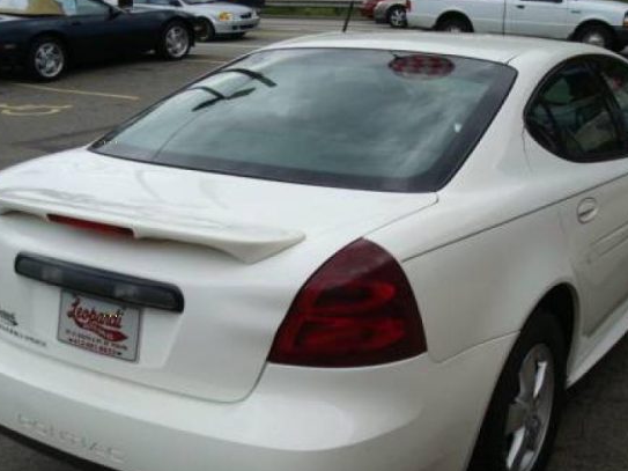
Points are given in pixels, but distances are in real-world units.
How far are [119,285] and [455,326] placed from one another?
0.93 meters

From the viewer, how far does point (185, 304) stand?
96.8 inches

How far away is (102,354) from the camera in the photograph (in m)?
2.62

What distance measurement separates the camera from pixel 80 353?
8.78 feet

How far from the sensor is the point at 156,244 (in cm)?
255

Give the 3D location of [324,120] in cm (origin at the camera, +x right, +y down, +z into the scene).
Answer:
(4, -40, 329)

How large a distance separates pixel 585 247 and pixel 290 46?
4.98 ft

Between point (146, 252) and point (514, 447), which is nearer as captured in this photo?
point (146, 252)

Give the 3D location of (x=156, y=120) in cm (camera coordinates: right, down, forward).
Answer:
(-61, -44, 365)

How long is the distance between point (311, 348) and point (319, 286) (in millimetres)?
161

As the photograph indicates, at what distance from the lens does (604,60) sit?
13.7 ft

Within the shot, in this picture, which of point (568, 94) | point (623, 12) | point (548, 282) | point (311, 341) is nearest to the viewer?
point (311, 341)

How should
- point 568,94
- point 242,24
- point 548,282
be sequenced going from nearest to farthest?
point 548,282 < point 568,94 < point 242,24

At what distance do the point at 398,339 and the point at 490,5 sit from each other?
18691 millimetres

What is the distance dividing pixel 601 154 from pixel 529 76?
53cm

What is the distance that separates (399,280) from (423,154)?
695mm

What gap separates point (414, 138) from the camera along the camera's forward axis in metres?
3.11

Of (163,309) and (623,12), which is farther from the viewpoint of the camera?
(623,12)

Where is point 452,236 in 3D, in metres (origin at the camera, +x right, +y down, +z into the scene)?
(0.39, 0.00, 2.64)

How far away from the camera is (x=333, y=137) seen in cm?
319

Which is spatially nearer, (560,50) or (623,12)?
(560,50)

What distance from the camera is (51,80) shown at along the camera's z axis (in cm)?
1525

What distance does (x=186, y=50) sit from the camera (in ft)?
59.0
